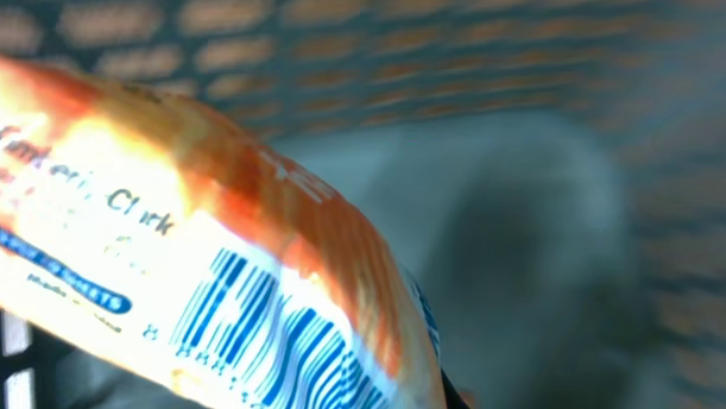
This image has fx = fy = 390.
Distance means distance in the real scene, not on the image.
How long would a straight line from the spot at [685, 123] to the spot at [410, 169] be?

0.158 meters

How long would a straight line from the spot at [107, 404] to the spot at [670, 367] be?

0.337 meters

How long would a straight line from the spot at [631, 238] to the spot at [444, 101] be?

0.168 meters

